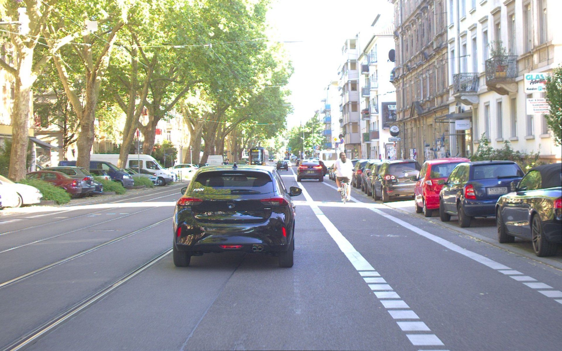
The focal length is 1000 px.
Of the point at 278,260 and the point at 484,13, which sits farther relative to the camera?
the point at 484,13

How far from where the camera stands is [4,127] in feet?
243

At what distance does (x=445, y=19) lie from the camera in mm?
63693

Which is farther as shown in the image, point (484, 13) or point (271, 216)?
point (484, 13)

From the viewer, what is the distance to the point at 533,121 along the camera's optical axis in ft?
139

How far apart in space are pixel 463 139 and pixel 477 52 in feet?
23.1

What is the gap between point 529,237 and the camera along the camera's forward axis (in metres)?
17.6

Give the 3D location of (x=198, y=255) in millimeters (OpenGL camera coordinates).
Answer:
(-1069, -1100, -13318)

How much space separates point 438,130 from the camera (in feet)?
231

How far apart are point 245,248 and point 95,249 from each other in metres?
5.55

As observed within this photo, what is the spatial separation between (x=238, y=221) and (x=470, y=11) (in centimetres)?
4543

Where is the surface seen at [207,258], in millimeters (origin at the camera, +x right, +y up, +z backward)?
(-985, -1189, -13811)

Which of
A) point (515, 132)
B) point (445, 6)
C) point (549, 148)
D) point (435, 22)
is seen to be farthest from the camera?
point (435, 22)

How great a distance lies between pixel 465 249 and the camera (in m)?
17.5

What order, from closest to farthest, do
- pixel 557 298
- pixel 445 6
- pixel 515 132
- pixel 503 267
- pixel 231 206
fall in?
pixel 557 298 < pixel 231 206 < pixel 503 267 < pixel 515 132 < pixel 445 6

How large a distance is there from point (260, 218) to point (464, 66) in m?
46.3

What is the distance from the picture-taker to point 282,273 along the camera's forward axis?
45.4 ft

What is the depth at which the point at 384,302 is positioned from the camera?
1085cm

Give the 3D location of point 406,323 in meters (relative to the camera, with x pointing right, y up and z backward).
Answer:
(1.20, -1.42, -9.44)

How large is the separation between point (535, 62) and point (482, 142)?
1200 centimetres

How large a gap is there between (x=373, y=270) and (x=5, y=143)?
219 feet

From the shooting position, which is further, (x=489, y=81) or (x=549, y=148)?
(x=489, y=81)

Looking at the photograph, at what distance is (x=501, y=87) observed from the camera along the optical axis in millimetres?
44899
